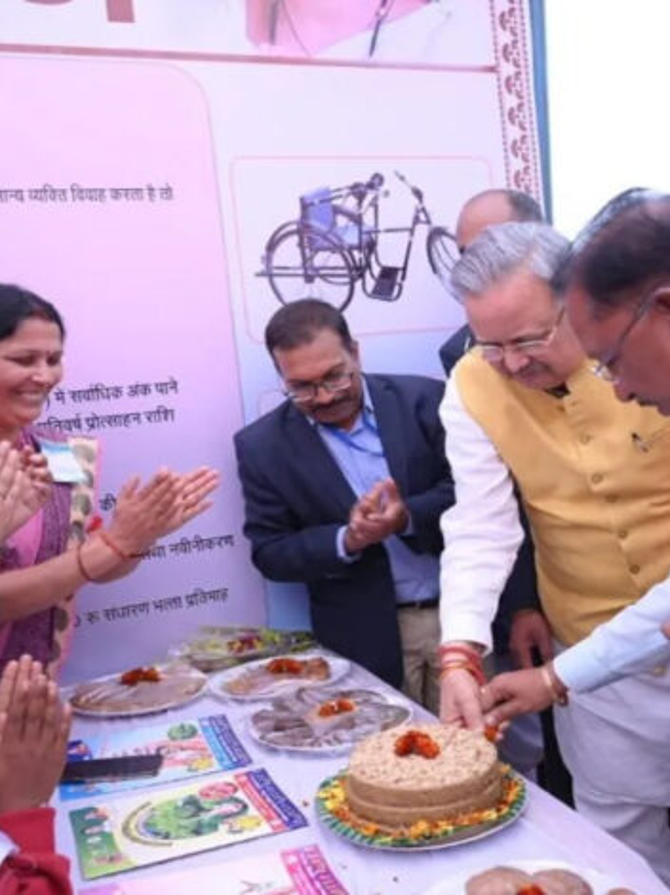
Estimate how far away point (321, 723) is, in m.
2.150
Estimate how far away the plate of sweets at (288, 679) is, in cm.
255.1
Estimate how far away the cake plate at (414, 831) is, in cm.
160.8
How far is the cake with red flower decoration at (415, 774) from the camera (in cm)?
164.6
